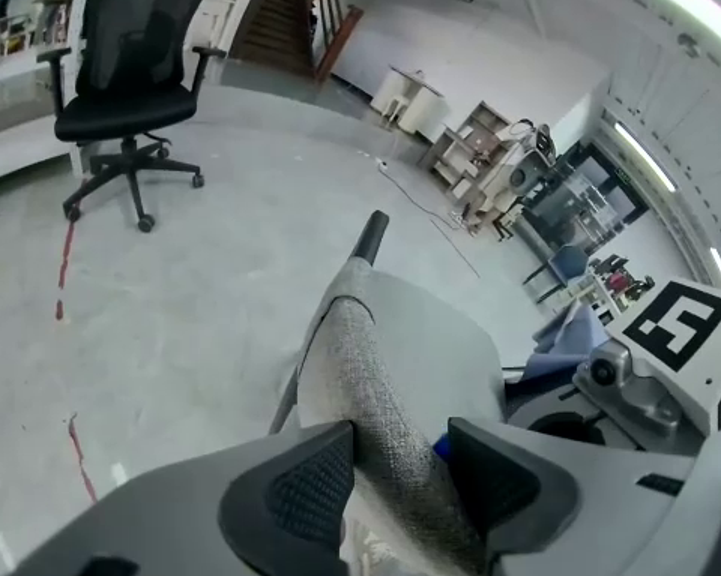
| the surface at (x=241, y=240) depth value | 3.1 feet. |
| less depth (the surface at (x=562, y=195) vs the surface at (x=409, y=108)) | The surface at (x=409, y=108). |
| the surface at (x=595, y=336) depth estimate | 1.2 feet. |
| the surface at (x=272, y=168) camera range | 4.6 feet. |
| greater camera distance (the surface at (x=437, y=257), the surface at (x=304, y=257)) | The surface at (x=437, y=257). |
